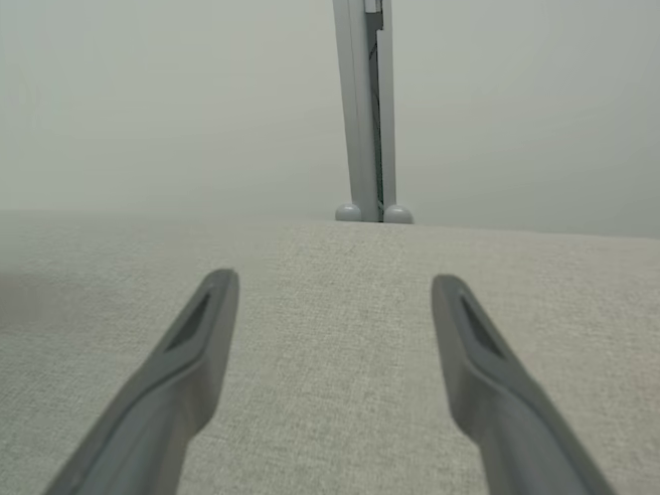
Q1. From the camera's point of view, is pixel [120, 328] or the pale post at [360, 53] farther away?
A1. The pale post at [360, 53] is the farther one.

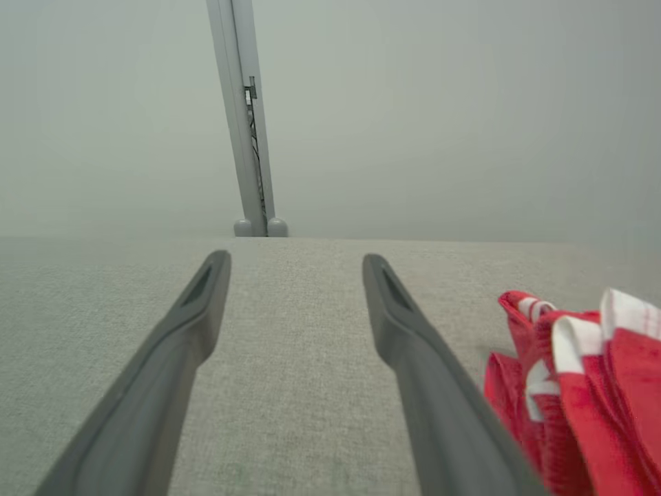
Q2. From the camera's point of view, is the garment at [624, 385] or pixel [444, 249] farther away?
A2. Pixel [444, 249] is the farther one.

